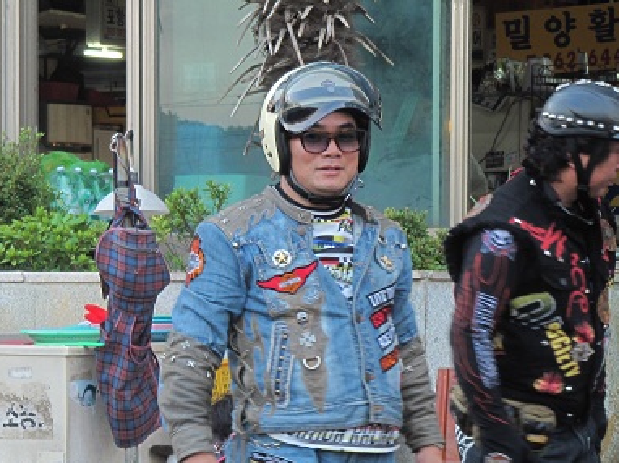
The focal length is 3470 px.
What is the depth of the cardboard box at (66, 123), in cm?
2376.4
